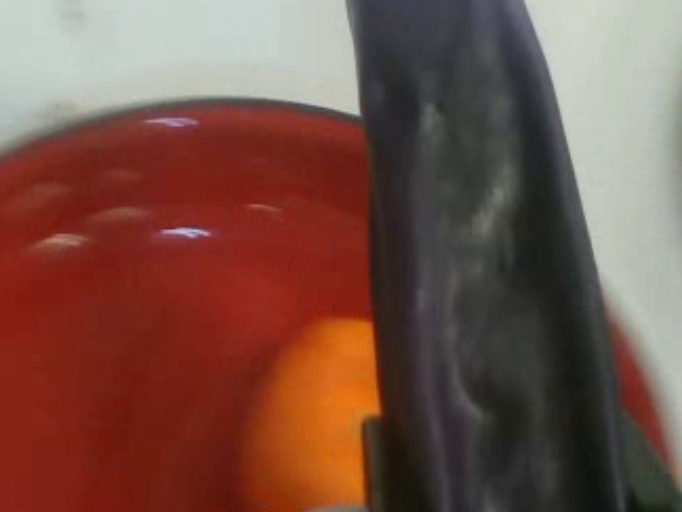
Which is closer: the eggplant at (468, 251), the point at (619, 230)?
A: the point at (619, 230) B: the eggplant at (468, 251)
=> B
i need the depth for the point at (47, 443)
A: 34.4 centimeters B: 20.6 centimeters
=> A
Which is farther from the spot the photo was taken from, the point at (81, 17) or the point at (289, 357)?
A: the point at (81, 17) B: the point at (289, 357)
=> A
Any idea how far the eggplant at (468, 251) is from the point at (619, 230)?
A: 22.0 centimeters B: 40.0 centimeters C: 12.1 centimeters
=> A
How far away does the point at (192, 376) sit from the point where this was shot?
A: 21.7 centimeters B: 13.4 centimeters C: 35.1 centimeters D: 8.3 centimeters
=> C
